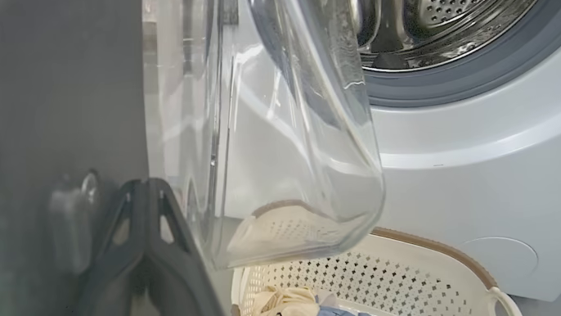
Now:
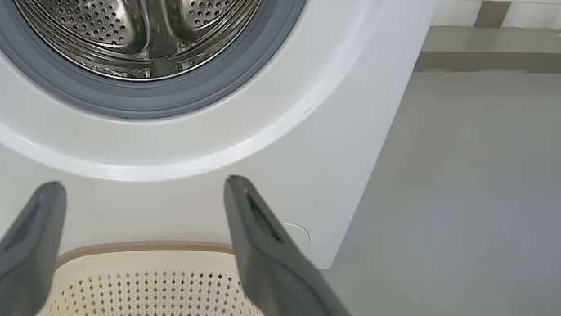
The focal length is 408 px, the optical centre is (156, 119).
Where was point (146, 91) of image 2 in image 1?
[386, 80]
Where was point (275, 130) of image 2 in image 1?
[528, 139]
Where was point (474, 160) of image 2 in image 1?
out of view
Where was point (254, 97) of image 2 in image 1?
[511, 101]
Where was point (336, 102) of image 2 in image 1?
out of view
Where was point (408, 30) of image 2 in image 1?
out of view
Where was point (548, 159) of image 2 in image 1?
out of view
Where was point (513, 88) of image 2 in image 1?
out of view
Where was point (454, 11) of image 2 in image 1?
out of view
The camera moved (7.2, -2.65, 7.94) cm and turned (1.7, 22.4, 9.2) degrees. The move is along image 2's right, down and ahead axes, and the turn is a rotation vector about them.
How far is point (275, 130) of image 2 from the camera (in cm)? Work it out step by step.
Match in image 1: (528, 139)
Lens distortion: too large to triangulate
Estimated depth ≈ 45.8 cm
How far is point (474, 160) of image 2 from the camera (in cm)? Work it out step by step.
Match in image 1: out of view, so can't triangulate
Estimated depth ≈ 87.0 cm
